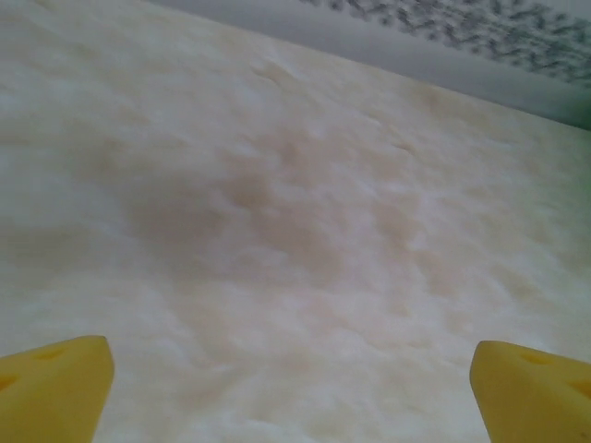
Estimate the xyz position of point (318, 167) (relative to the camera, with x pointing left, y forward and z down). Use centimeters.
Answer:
(-2.6, 32.7, -5.1)

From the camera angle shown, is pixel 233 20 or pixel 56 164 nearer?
pixel 56 164

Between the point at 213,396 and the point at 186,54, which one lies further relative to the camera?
the point at 186,54

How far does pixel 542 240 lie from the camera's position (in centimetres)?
37.2

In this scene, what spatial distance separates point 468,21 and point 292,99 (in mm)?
218

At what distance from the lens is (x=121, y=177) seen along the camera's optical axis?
0.879 feet

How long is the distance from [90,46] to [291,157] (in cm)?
19.8

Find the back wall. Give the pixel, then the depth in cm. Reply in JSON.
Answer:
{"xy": [462, 37], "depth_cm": 40.5}

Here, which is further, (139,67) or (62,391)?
(139,67)

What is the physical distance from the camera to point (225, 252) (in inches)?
10.49

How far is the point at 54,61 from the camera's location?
294mm

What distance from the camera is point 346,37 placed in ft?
1.319

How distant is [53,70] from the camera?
0.291 metres

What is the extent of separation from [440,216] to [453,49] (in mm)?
215

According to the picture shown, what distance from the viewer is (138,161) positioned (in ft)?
0.912

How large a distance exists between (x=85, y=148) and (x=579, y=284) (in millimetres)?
467

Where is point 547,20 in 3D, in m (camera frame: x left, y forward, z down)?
(-0.278, 0.388, -0.220)

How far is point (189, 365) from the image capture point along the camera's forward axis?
0.227 metres
